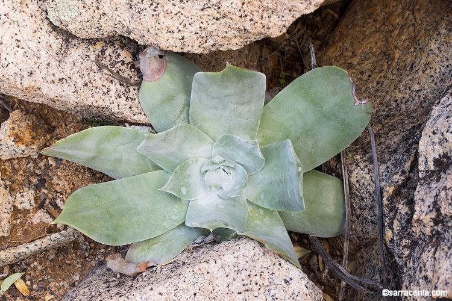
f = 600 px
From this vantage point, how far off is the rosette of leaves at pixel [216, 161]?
56 cm
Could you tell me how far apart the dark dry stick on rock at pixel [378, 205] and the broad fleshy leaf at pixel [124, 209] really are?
23 cm
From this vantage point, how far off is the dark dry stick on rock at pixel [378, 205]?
54 cm
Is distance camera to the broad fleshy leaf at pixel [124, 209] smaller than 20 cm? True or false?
false
